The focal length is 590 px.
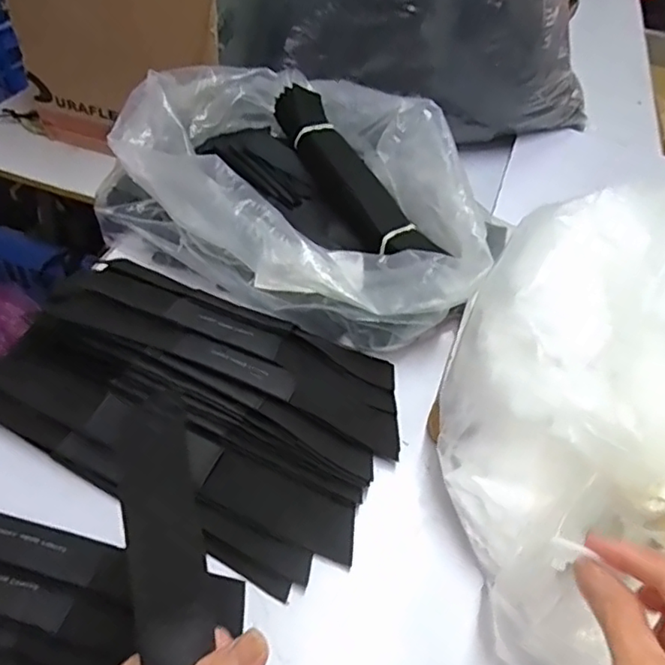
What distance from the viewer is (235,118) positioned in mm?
703

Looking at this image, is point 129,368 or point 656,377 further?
point 129,368

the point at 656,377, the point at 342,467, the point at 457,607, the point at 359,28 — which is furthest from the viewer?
the point at 359,28

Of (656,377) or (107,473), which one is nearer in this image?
(656,377)

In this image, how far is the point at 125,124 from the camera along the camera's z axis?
25.89 inches

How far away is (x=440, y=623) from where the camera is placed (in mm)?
413

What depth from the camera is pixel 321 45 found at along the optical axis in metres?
0.703

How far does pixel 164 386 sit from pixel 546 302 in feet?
0.977

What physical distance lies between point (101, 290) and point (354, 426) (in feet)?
0.821

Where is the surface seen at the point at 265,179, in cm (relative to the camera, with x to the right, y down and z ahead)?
(-7.3, -16.6, 64.3)

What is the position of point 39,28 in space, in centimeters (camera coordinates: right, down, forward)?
(-38.6, -40.1, 78.0)

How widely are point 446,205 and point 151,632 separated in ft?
1.437

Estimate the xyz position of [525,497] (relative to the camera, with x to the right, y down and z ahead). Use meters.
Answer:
(0.133, 0.114, 0.409)

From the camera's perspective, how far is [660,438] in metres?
0.359

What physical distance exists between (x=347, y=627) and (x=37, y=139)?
846 mm

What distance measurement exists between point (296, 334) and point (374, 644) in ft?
0.876

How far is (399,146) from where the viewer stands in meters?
0.630

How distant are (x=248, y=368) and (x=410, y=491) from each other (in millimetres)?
167

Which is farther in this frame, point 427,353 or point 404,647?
point 427,353

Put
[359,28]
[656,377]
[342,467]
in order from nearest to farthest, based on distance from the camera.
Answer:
[656,377]
[342,467]
[359,28]

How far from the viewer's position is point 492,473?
43.0cm

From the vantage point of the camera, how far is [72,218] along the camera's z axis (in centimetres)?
105.8

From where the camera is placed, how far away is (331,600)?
0.414 m
